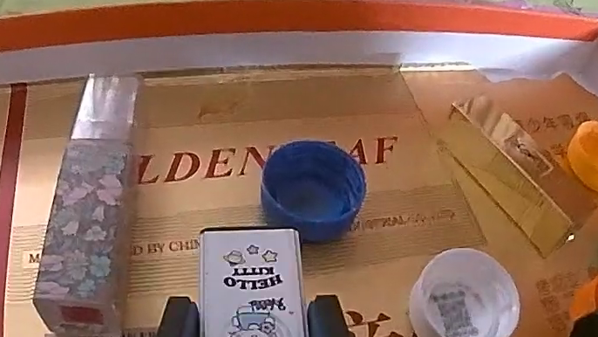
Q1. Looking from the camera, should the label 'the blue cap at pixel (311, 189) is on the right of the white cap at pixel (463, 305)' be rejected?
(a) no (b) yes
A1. b

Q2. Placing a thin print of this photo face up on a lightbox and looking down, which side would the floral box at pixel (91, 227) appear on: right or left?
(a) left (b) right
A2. a

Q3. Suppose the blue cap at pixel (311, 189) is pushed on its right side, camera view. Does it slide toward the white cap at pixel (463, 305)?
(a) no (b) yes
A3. a

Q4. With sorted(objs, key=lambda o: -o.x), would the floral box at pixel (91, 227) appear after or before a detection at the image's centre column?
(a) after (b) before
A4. a

